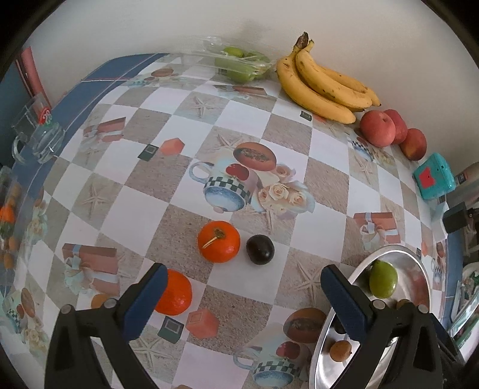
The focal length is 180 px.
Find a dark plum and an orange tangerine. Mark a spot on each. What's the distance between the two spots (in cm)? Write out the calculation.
Dark plum: at (260, 249), depth: about 15.7 cm
Orange tangerine: at (218, 241), depth: about 14.6 cm
Offset in the image plane: about 3.5 cm
Depth offset = 15.7 - 14.6 = 1.1 cm
Distance = sqrt(offset in the image plane^2 + depth offset^2) = sqrt(3.5^2 + 1.1^2) = 3.7 cm
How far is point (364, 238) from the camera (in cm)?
19.8
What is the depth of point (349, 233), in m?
0.198
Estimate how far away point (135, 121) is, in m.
0.219
